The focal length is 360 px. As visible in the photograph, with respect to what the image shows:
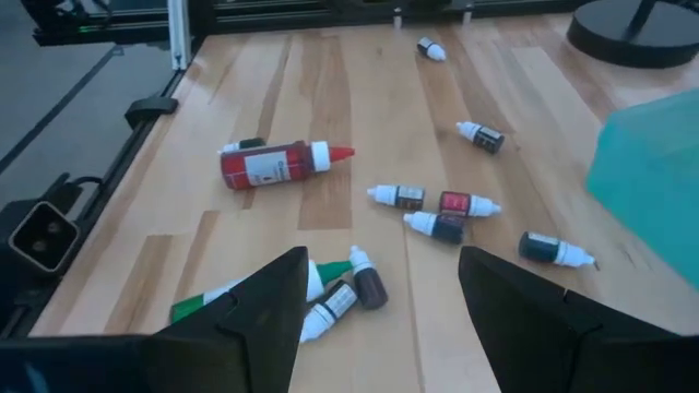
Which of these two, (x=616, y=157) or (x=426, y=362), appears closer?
(x=426, y=362)

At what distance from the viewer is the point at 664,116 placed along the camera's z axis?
0.286 metres

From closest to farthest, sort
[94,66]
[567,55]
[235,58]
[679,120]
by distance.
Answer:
1. [679,120]
2. [567,55]
3. [235,58]
4. [94,66]

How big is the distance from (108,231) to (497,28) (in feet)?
1.848

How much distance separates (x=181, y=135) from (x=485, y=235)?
0.334 m

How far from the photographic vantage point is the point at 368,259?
0.908ft

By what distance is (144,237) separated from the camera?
304mm

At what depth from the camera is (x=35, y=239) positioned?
0.259 metres

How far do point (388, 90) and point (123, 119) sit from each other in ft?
1.083

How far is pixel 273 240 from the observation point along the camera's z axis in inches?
11.55

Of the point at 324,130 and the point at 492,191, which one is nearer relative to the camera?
the point at 492,191

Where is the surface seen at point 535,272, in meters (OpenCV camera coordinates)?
(0.137, 0.054, 0.261)

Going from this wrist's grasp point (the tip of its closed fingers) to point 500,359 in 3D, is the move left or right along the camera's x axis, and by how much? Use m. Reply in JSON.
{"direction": "right", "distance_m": 0.025}

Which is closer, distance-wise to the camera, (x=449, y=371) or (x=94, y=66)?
(x=449, y=371)

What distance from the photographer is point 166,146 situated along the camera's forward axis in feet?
1.268

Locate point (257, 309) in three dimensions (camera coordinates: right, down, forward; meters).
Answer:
(-0.018, 0.021, 0.067)

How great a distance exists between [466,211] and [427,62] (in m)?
0.270

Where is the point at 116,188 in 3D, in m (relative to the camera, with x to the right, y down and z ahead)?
(-0.232, -0.010, 0.348)

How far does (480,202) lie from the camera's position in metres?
0.288

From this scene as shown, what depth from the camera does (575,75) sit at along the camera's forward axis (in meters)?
0.433

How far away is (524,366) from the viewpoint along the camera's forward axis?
0.241 ft

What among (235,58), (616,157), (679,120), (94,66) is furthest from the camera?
(94,66)

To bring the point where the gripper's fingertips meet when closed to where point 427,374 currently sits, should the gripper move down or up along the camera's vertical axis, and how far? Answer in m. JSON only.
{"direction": "down", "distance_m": 0.090}

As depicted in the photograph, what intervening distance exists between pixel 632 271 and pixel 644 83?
0.283 meters

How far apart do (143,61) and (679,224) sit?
2.174ft

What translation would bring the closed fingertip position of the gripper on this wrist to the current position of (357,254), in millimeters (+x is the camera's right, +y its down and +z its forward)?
(-5, 23, 153)

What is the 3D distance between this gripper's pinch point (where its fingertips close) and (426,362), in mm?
147
